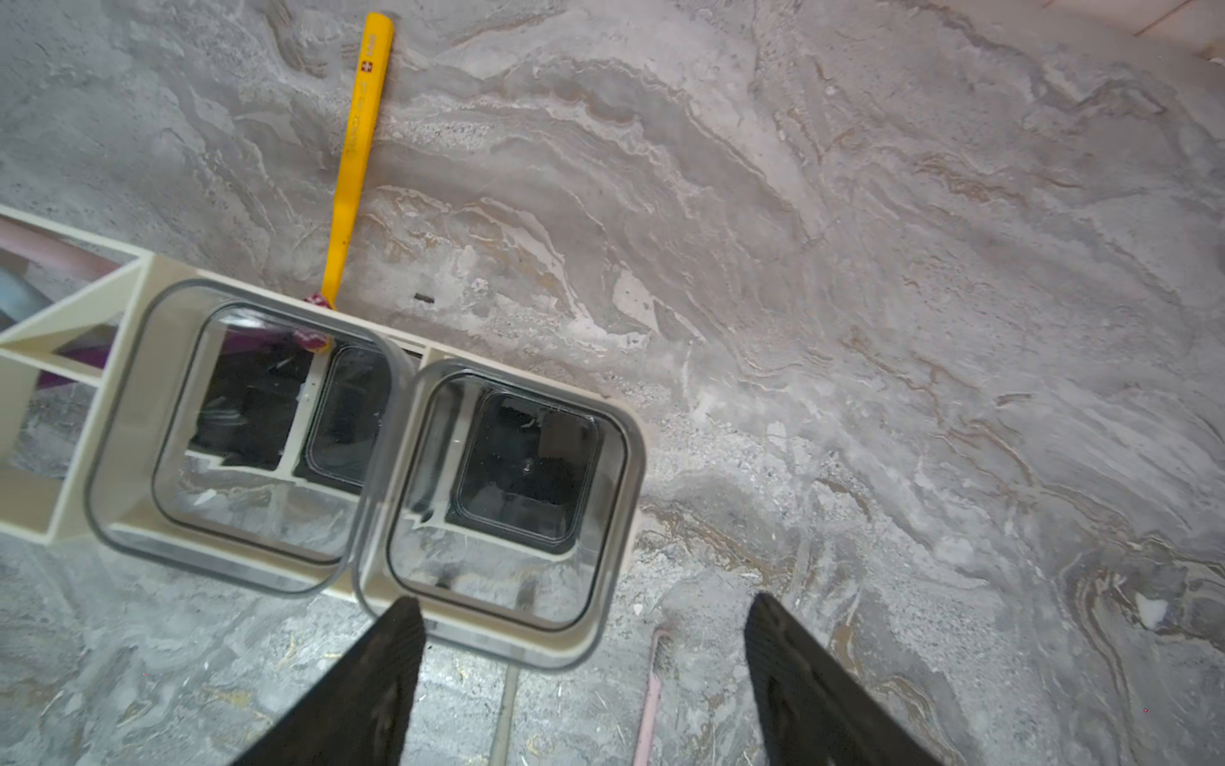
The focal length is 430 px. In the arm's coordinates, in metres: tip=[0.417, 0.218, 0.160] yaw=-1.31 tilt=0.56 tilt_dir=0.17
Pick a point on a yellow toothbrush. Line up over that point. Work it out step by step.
Yellow toothbrush: at (376, 36)
Spot straight below the gripper: (576, 508)
Gap right in the image ~ -0.114 m
Gap up in the image ~ 0.241 m
Image right, in the arm's axes = (cos(yaw), sin(yaw)) = (cos(-1.31), sin(-1.31)) = (0.258, -0.966)
Image up, in the arm's axes = (-sin(yaw), cos(yaw)) = (0.966, 0.258)
Move = gap right * image right + gap up * image up = -0.114 * (0.258, -0.966) + 0.241 * (0.966, 0.258) = (0.203, 0.172) m
Target = tip + move = (0.417, 0.218) + (0.203, 0.172) = (0.620, 0.390) m
Length of the move = sqrt(0.203**2 + 0.172**2) = 0.266 m
Lined up before moving (within 0.02 m)? 0.266 >= 0.02, so no
